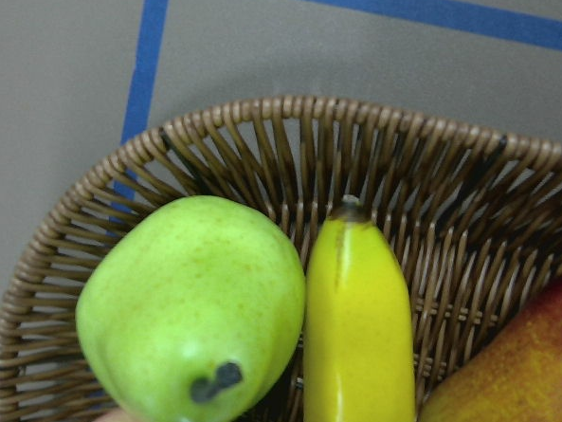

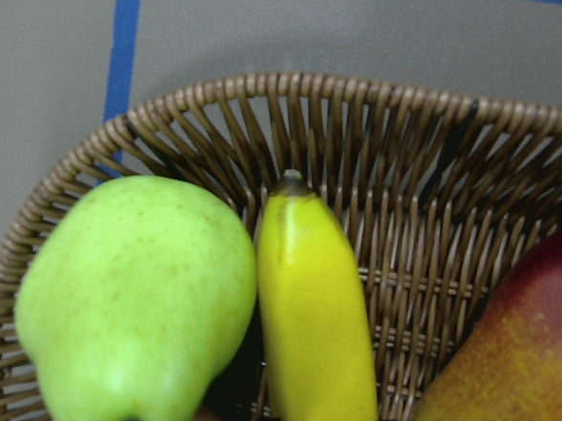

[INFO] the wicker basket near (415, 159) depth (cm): 15
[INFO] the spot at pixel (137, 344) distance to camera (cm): 11
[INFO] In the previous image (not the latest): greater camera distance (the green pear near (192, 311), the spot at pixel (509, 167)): spot at pixel (509, 167)
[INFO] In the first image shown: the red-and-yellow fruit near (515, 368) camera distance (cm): 13
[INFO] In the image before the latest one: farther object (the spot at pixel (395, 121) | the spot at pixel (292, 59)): spot at pixel (292, 59)
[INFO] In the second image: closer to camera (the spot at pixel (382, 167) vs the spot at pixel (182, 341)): spot at pixel (182, 341)
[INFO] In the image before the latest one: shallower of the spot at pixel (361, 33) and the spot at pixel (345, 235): spot at pixel (345, 235)
